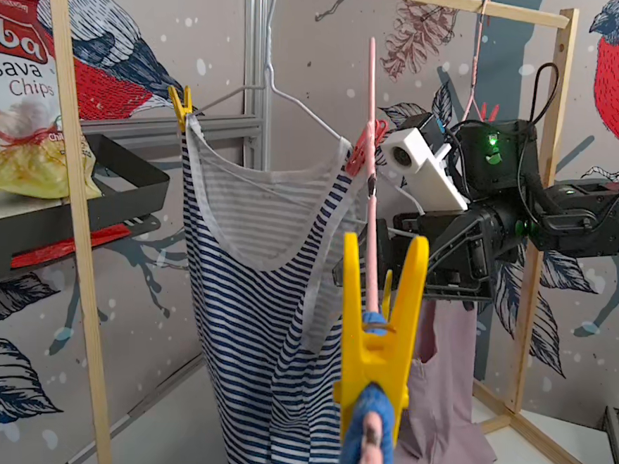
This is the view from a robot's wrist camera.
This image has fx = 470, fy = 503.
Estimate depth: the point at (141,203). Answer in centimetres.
54.2cm, roughly.
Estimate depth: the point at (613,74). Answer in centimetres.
70.0cm, roughly.
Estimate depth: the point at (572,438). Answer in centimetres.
74.4cm, roughly.
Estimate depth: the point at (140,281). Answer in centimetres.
84.0cm, roughly.
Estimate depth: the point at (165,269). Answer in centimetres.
88.7cm, roughly.
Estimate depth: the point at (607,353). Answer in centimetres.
79.7cm, roughly.
